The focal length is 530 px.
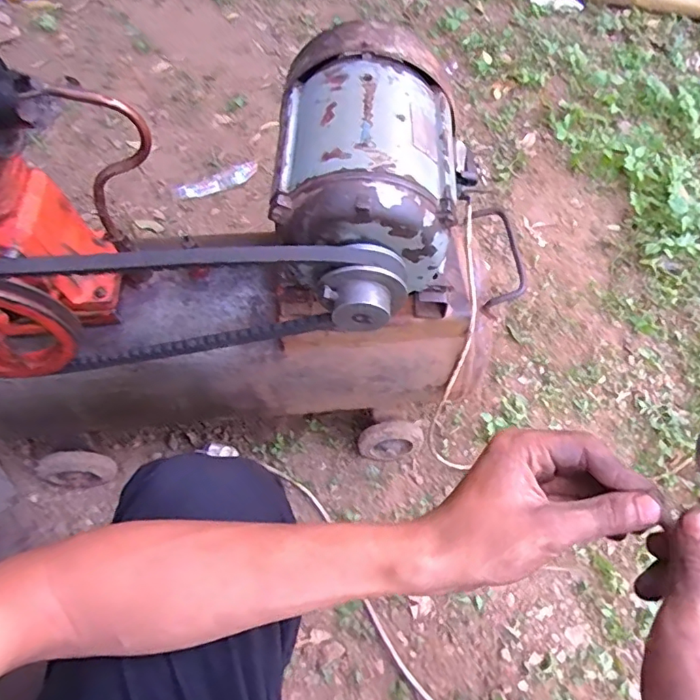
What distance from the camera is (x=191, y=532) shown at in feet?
1.09

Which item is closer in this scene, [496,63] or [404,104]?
[404,104]

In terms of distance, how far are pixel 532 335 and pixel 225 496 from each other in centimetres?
67.4

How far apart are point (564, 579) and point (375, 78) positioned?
678mm

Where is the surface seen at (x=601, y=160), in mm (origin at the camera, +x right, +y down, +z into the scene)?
(546, -410, 1114)

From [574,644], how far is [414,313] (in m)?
0.50

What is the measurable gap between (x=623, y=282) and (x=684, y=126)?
1.685 feet

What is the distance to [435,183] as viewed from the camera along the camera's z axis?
0.42 meters

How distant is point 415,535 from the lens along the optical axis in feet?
0.96

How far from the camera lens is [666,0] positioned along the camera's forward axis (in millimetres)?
1426

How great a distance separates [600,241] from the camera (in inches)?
41.45

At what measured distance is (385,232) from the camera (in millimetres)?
414

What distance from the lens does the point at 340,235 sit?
1.377 ft

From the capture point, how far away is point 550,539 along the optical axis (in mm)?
268

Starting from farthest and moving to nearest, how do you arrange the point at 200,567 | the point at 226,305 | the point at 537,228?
1. the point at 537,228
2. the point at 226,305
3. the point at 200,567

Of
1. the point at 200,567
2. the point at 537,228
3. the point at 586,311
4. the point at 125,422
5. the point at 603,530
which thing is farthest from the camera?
the point at 537,228

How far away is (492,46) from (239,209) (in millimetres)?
830

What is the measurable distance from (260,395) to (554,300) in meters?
0.59

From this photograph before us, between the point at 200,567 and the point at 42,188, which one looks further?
the point at 42,188

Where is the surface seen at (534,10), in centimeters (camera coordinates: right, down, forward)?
(52.3, -96.2, 146.2)

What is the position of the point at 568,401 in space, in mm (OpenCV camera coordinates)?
(362, 85, 861)

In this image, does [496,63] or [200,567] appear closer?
[200,567]

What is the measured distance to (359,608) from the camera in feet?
2.34
